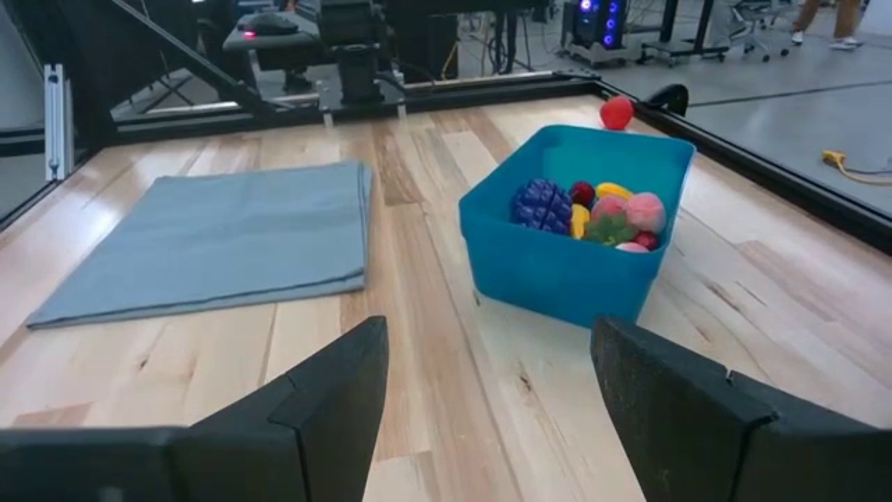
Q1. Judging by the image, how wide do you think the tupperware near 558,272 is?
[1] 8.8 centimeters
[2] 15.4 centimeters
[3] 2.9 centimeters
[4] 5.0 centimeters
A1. [2] 15.4 centimeters

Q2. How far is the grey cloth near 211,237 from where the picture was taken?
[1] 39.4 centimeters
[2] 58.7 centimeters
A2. [1] 39.4 centimeters

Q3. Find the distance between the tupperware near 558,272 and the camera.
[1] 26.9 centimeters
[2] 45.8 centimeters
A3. [1] 26.9 centimeters

